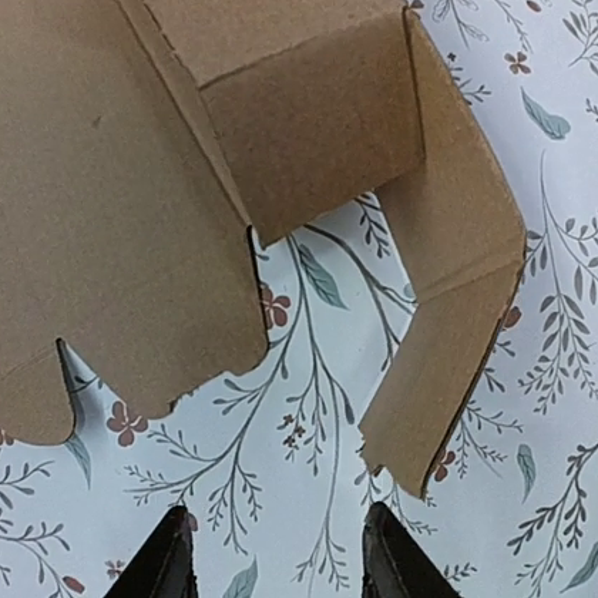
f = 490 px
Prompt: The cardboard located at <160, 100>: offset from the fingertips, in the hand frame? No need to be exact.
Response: 48 mm to the left; 74 mm up; 145 mm forward.

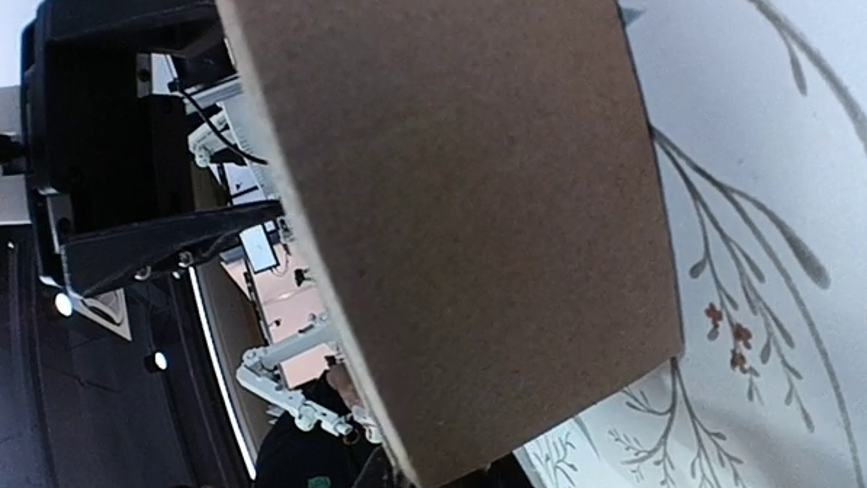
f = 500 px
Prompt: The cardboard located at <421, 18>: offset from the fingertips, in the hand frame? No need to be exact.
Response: 3 mm to the left; 84 mm up; 1 mm back.

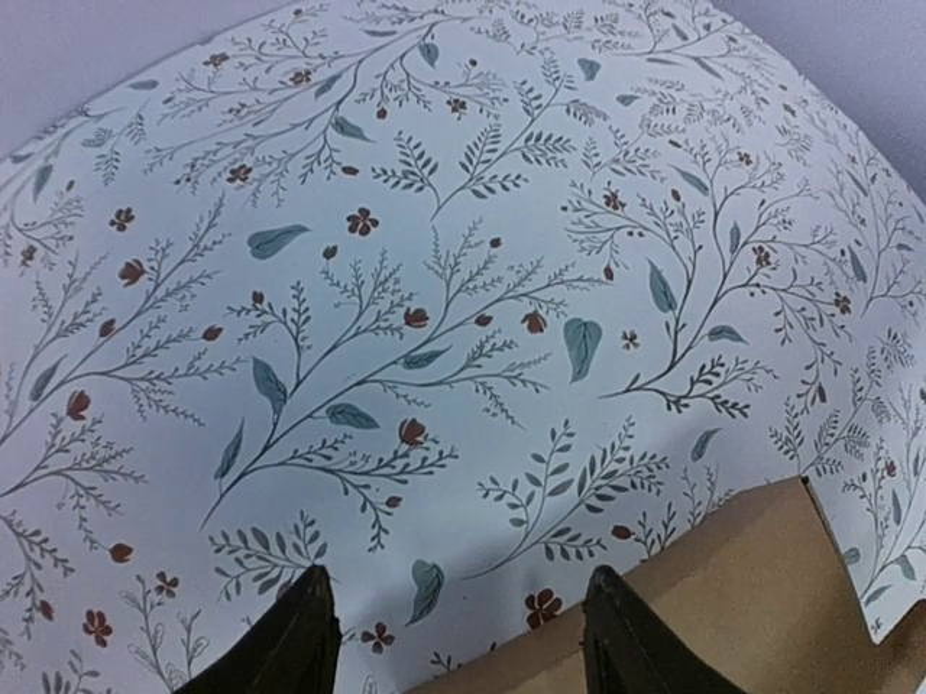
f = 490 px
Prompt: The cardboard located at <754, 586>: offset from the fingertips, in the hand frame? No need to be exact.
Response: 107 mm to the right; 54 mm down; 29 mm forward.

